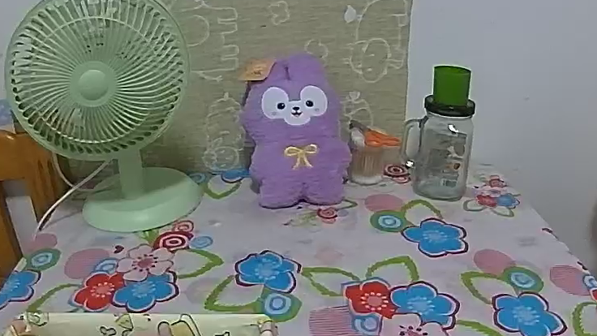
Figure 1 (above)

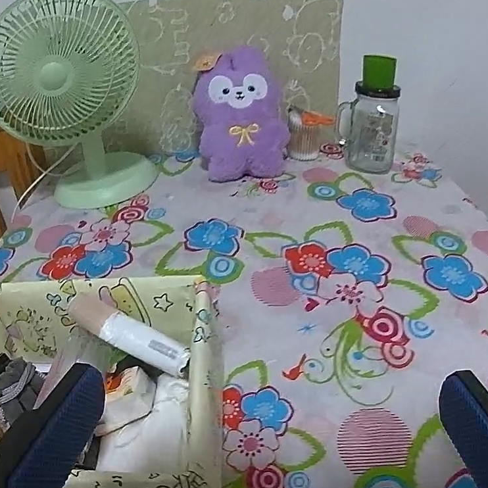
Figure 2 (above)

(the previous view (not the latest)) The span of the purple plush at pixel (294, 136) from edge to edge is thirteen centimetres.
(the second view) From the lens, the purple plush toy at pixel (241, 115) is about fifty-eight centimetres away.
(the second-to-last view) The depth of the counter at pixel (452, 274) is fifty-five centimetres.
